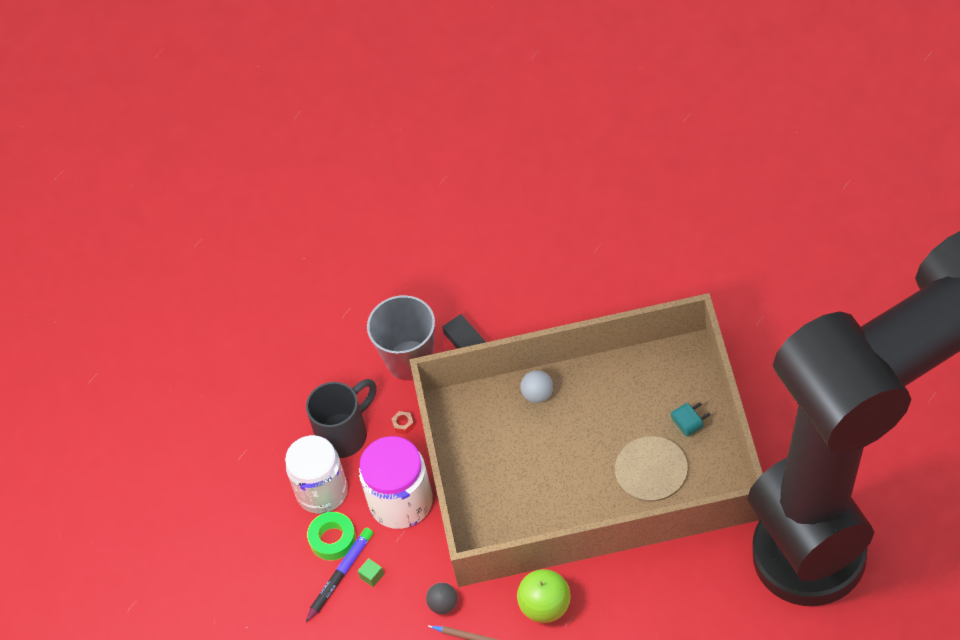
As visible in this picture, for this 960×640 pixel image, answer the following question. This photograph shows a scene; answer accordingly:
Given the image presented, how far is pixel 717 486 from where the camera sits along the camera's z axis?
3052 millimetres

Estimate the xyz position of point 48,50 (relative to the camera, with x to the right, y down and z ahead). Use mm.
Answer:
(-641, -401, 3566)

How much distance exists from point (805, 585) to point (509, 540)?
14.96 inches

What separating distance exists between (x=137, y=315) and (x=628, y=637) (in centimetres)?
83.5

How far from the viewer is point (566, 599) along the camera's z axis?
2947 millimetres

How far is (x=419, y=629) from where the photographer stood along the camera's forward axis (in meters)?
2.992

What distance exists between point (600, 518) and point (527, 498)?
99mm

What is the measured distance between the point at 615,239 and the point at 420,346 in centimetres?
34.3

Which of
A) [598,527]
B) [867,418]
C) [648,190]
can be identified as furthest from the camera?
[648,190]

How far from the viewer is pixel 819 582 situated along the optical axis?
9.612ft

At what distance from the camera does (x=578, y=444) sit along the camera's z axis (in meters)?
3.106

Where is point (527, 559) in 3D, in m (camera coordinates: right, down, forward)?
(0.059, 0.299, 2.991)

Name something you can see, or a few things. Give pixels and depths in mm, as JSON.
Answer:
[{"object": "nut", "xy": [401, 417], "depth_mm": 3151}]

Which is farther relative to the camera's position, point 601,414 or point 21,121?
point 21,121

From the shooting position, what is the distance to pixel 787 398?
122.56 inches

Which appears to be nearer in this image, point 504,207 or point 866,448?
point 866,448

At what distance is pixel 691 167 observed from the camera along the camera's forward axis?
3.326m

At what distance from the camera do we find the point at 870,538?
2.884m
